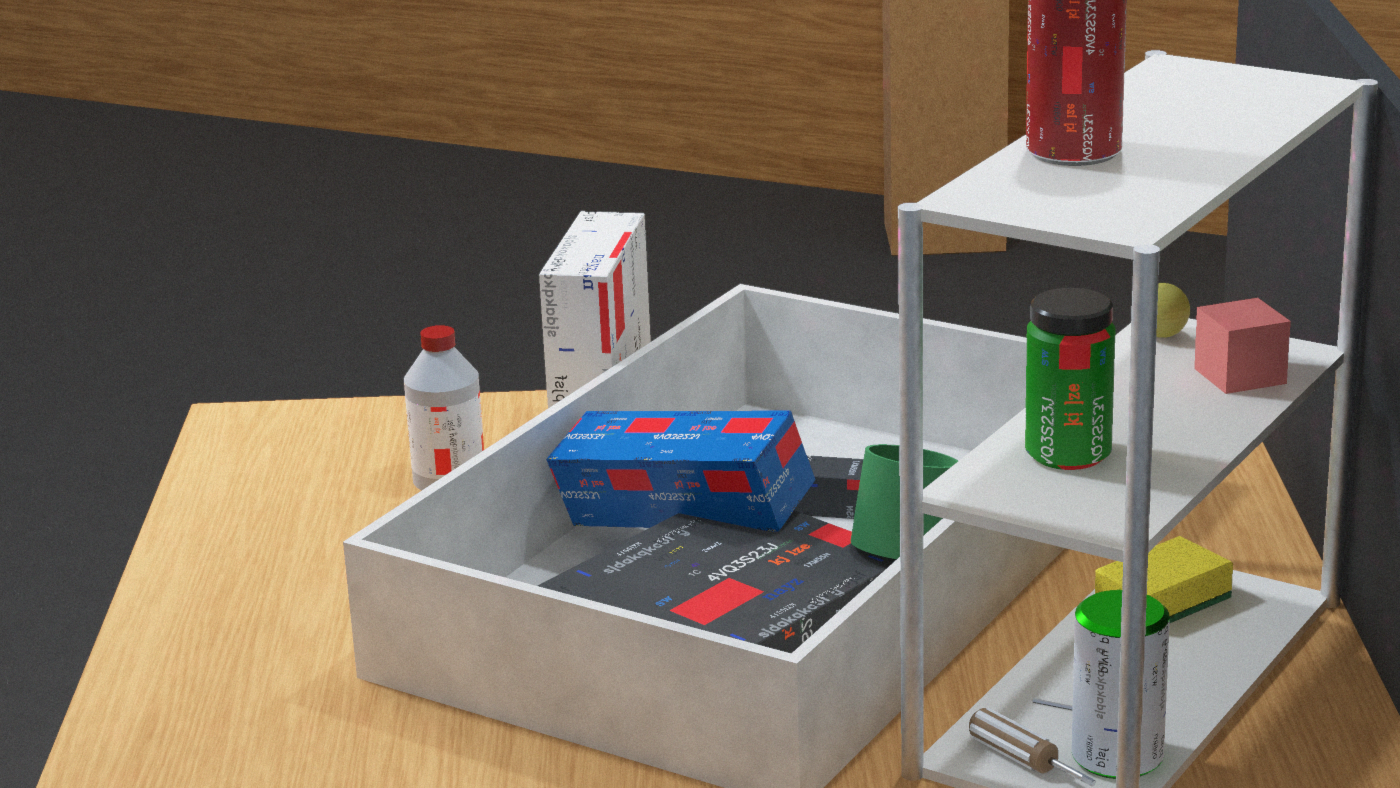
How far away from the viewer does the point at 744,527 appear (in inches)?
83.40

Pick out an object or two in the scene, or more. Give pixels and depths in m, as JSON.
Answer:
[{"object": "sponge", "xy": [1178, 577], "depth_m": 2.060}, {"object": "jar", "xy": [1070, 378], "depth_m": 1.795}]

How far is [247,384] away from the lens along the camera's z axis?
4743 mm

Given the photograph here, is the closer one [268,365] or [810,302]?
[810,302]

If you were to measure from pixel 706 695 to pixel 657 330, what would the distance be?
307.1cm

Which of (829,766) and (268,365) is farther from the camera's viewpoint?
(268,365)

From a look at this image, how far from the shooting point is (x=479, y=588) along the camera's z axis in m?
1.937

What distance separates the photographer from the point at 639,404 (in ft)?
7.616

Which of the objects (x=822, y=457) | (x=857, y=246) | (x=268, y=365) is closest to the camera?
(x=822, y=457)

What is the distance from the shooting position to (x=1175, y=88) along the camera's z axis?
1924 millimetres

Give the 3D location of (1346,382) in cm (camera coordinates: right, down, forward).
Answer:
(50.0, -0.9, 201.1)

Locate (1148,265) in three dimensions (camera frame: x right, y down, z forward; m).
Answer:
(0.280, -0.080, 1.620)

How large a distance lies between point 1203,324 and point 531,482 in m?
0.586

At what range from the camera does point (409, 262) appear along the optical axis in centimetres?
528.7

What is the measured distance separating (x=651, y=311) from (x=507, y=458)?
2851 mm

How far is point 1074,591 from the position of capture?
2.132m

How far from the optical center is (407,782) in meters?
1.902

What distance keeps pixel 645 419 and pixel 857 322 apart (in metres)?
0.294
